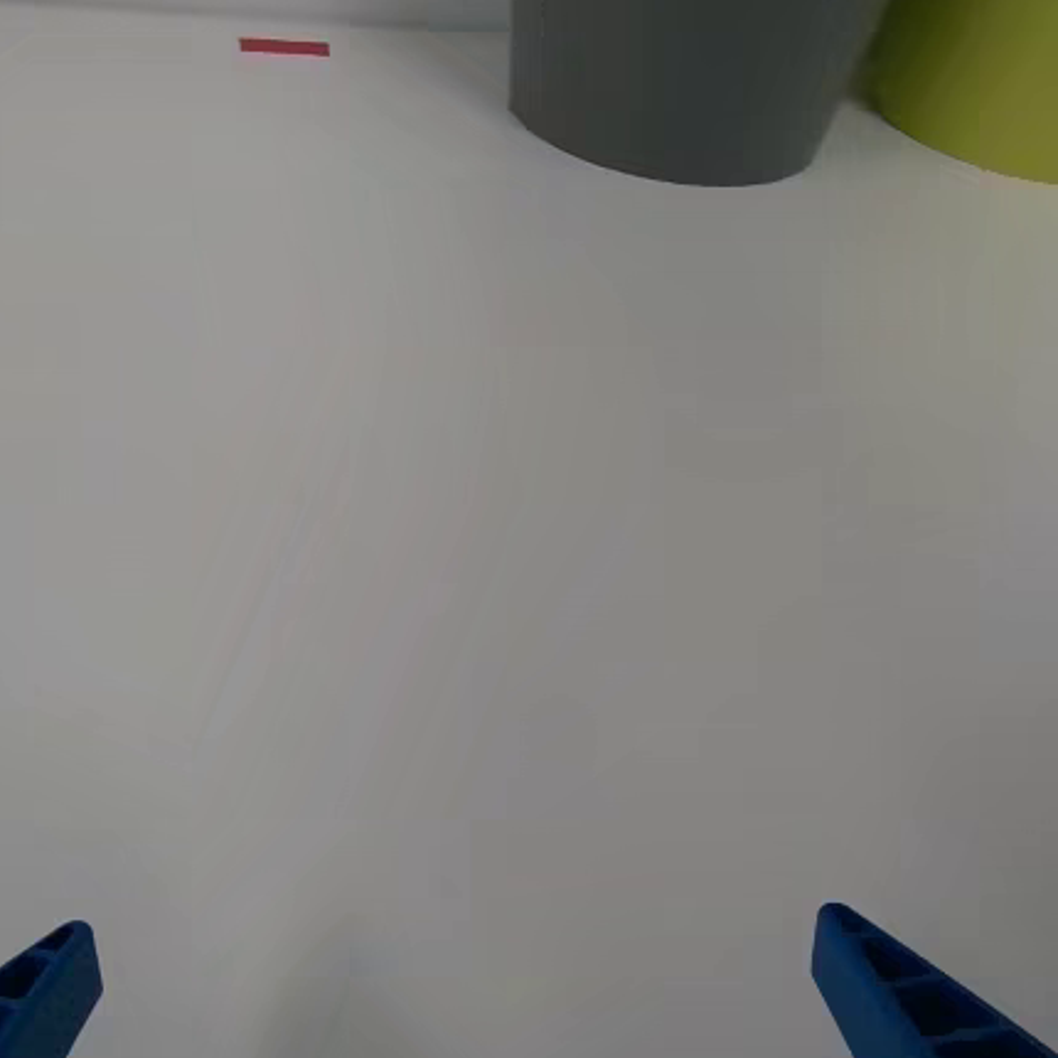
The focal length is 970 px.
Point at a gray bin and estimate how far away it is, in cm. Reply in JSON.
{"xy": [700, 30], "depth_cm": 38.9}
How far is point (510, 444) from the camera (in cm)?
30.3
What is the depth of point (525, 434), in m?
0.31
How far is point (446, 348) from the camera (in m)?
0.33
